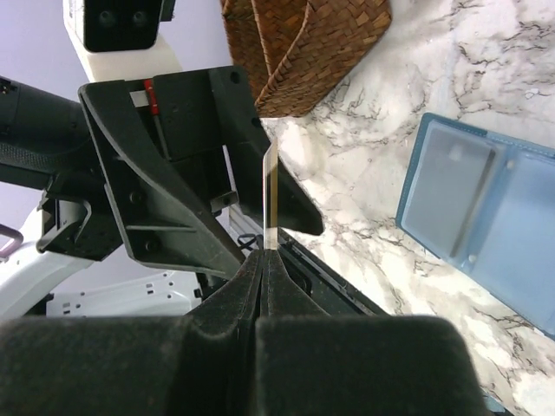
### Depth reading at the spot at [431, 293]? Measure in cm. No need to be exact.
29 cm

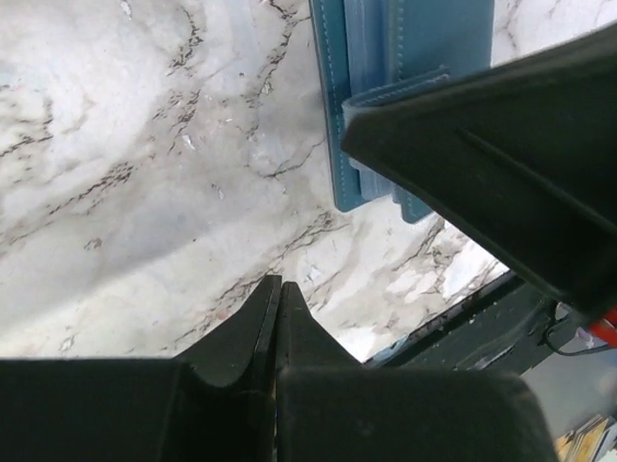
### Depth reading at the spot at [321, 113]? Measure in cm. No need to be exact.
18 cm

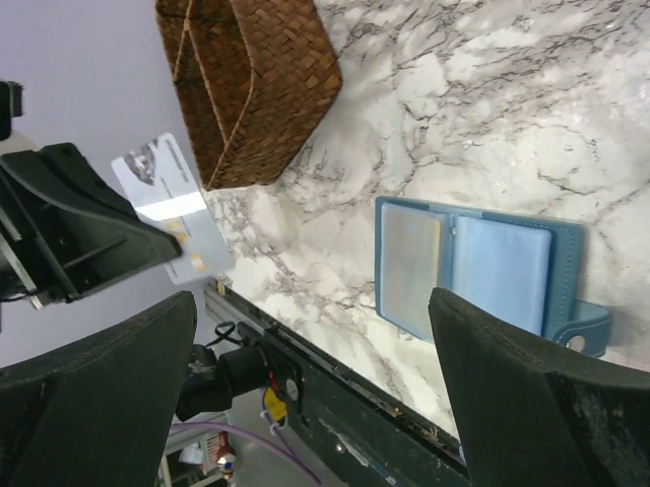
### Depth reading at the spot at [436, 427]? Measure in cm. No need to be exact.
33 cm

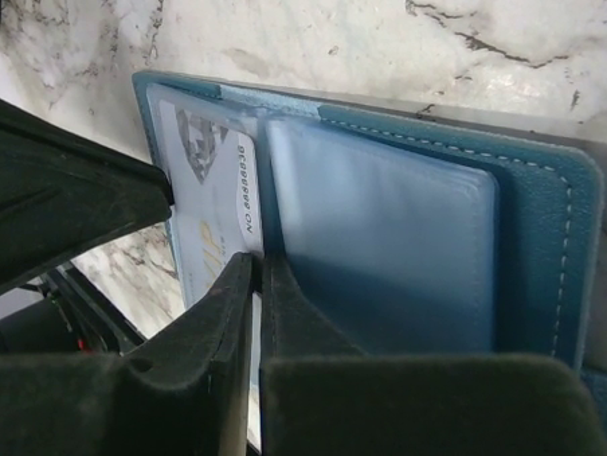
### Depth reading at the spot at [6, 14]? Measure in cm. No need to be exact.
29 cm

